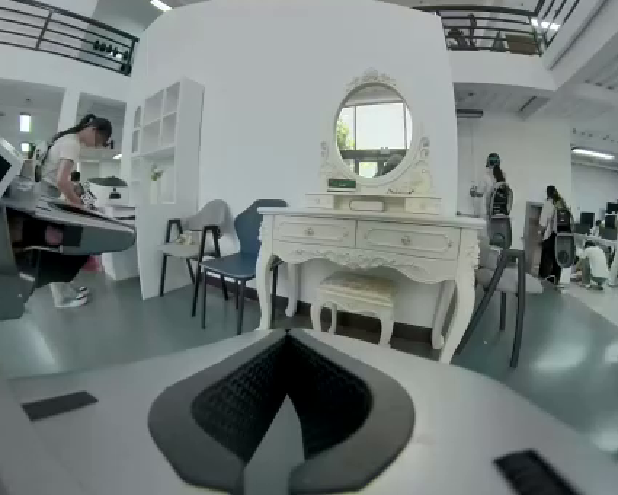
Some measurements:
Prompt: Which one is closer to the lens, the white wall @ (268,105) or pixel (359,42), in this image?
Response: Looks like pixel (359,42).

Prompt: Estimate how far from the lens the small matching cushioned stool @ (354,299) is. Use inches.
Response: Maybe 30.6 inches.

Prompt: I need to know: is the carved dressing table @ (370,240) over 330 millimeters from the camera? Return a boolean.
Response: true

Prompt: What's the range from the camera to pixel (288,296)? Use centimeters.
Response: Somewhere near 123.3 centimeters.

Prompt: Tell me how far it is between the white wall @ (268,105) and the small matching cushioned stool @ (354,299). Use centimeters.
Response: About 107.0 centimeters, straight-line.

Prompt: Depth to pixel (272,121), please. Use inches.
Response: The camera is 41.5 inches from pixel (272,121).

